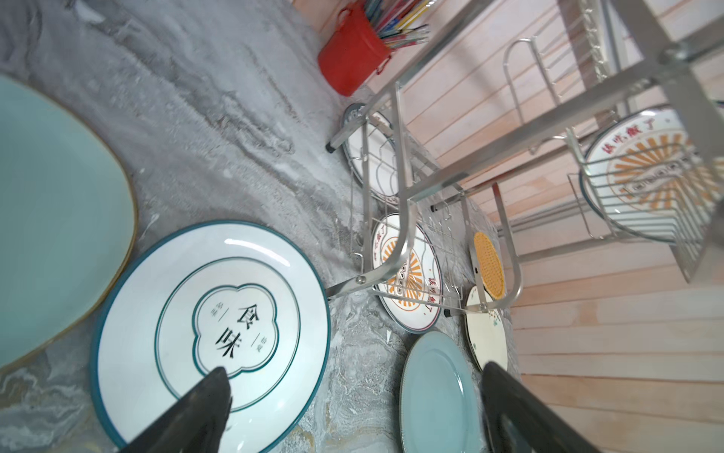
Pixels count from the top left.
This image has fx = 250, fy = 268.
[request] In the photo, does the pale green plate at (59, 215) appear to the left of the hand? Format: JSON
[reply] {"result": true}
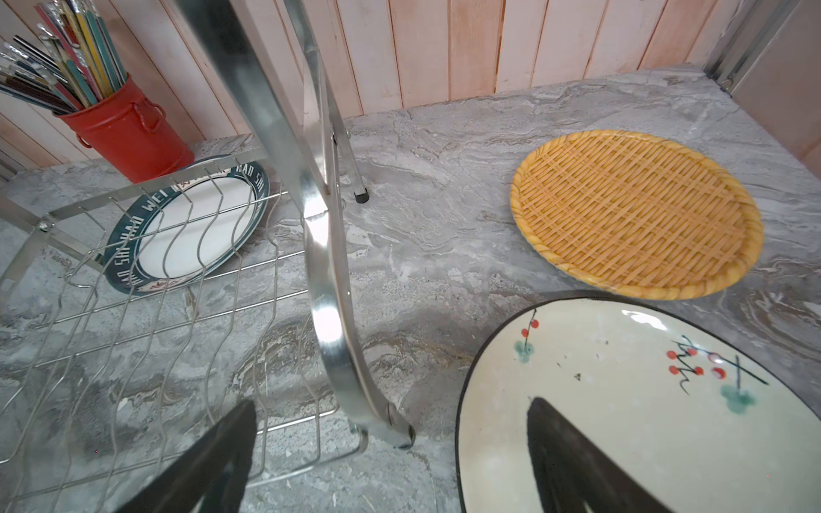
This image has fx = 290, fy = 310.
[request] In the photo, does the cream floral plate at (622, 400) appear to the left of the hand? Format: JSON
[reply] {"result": false}
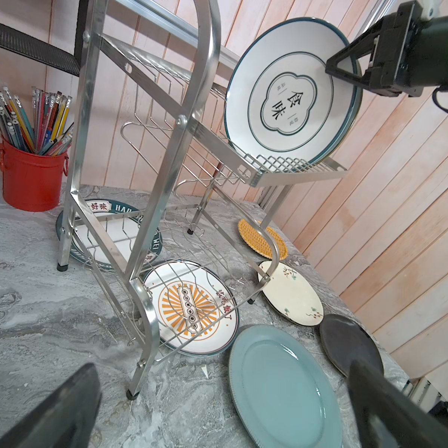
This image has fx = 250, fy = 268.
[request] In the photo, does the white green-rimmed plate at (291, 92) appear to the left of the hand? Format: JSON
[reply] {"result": false}
